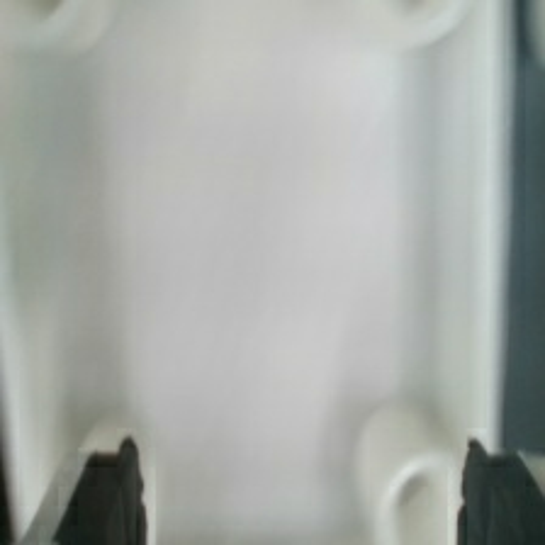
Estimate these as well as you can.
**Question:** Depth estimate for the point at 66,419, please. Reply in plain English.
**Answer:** Its depth is about 152 mm.

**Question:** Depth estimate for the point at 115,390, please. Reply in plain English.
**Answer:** Its depth is about 152 mm.

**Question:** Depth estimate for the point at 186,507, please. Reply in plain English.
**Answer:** Its depth is about 161 mm.

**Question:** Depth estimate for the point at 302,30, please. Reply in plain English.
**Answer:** Its depth is about 140 mm.

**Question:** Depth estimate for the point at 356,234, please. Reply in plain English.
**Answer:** Its depth is about 151 mm.

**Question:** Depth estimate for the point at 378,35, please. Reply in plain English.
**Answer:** Its depth is about 143 mm.

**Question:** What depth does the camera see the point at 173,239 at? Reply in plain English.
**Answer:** 146 mm, roughly.

